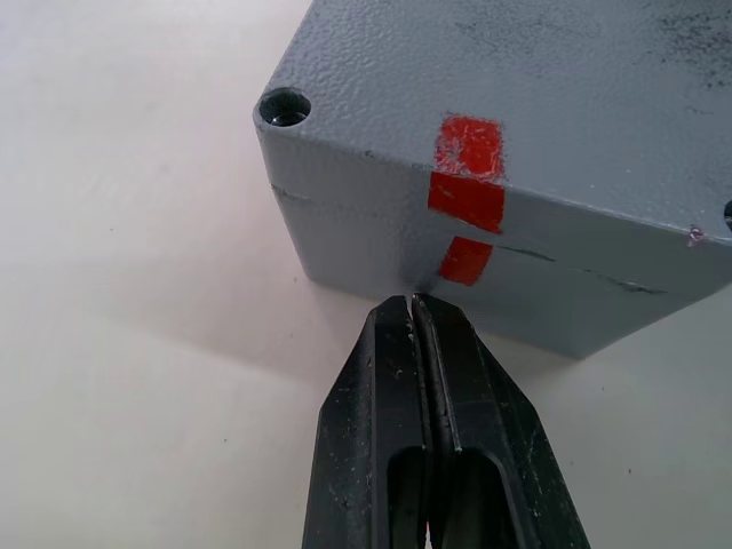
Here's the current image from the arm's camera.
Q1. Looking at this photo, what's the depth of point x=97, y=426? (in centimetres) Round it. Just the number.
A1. 10

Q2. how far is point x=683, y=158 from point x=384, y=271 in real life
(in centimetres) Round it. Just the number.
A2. 5

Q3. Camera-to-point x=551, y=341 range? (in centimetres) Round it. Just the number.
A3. 10

